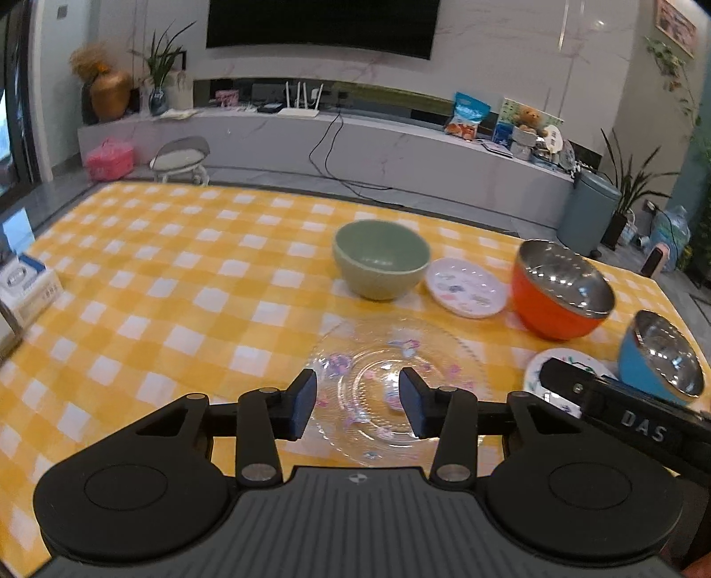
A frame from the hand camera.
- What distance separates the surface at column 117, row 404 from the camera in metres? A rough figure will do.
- Roughly 0.19 m.
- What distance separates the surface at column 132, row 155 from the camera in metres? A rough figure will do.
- Roughly 1.53 m.
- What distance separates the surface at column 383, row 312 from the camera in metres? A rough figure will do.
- Roughly 0.31 m.
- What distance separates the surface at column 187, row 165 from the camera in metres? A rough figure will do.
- Roughly 1.16 m.
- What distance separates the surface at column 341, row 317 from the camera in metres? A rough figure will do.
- Roughly 0.30 m.
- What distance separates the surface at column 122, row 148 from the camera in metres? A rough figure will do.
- Roughly 1.40 m.
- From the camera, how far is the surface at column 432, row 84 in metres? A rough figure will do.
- Approximately 1.40 m.
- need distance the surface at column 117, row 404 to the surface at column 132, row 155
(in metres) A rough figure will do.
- Looks like 2.00 m.
